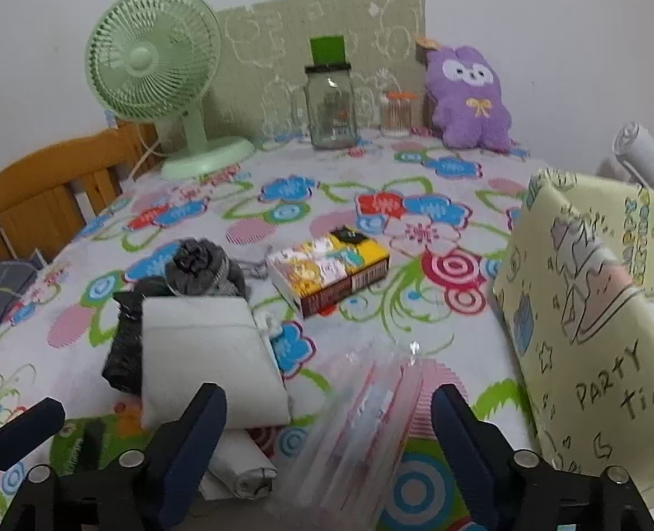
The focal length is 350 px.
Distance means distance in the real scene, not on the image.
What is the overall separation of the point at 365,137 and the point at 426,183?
0.24 metres

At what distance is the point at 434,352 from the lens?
7.51 inches

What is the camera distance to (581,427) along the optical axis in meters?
0.09

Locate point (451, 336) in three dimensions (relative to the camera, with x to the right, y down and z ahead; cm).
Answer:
(7.7, 4.2, 20.0)

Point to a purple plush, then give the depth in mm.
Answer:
(468, 95), 475 mm

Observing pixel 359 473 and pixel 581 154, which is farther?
pixel 581 154

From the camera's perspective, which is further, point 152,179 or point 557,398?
point 152,179

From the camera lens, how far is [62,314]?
26.1 centimetres

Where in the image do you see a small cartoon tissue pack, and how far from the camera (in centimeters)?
(325, 275), 22.1 centimeters

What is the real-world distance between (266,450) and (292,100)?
62.4 cm

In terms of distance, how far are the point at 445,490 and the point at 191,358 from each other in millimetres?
135

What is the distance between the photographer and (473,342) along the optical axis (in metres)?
0.19

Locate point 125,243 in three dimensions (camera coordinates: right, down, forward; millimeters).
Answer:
(-238, -32, 358)

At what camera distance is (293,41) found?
54.8 cm

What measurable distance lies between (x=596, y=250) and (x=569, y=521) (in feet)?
0.30

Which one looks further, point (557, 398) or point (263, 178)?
point (263, 178)

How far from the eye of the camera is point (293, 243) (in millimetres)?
306

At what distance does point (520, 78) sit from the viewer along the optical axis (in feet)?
1.79

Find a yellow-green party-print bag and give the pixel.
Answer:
(639, 319)

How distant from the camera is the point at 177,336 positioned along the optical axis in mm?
165
